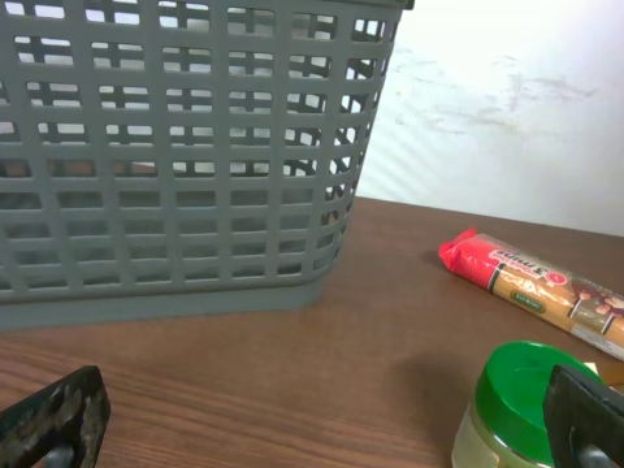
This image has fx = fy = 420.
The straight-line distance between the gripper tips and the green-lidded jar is 16.5 cm.
